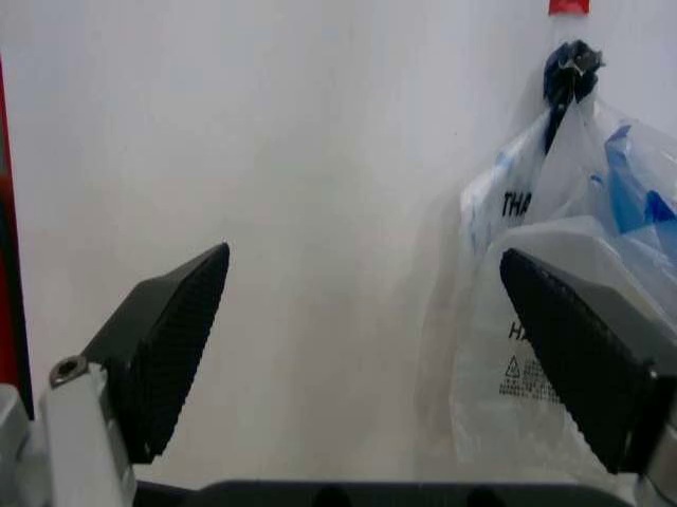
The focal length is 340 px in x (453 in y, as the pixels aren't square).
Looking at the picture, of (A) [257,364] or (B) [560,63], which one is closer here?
(B) [560,63]

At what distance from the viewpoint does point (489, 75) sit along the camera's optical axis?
18.32 inches

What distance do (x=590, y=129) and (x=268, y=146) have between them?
0.448 metres

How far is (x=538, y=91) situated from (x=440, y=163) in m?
0.148

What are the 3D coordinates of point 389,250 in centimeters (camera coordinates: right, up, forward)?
(7.9, 0.6, 51.1)

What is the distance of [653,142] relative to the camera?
47.3 centimetres

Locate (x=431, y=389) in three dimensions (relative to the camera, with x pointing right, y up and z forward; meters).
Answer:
(0.147, -0.155, 0.533)

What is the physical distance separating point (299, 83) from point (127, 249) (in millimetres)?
330

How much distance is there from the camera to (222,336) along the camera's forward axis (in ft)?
1.801

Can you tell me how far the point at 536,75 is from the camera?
0.462 metres

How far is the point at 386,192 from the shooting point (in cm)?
49.8

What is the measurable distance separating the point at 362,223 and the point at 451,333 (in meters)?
0.180

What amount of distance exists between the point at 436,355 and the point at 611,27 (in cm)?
40.6

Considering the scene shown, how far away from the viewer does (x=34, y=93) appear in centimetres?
50.1

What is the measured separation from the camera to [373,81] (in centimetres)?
47.4

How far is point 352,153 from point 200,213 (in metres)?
0.238

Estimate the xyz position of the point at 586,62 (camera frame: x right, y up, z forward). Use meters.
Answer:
(0.317, 0.185, 0.431)

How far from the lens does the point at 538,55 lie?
458 millimetres

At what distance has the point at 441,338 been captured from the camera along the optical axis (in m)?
0.512
